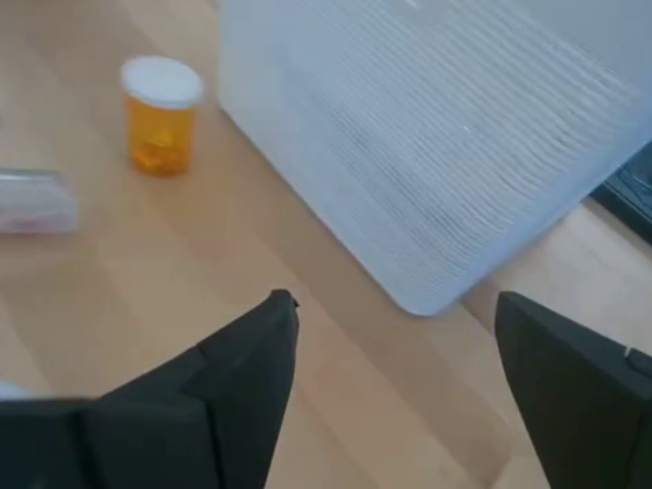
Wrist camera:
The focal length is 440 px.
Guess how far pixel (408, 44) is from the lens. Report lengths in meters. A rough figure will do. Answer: approximately 0.21 meters
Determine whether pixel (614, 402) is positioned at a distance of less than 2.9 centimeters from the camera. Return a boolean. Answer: false
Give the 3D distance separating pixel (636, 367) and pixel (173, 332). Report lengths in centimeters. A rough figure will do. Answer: approximately 22 centimeters
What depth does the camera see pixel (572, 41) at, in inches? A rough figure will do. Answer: approximately 6 inches
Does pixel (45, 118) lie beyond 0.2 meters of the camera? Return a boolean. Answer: true
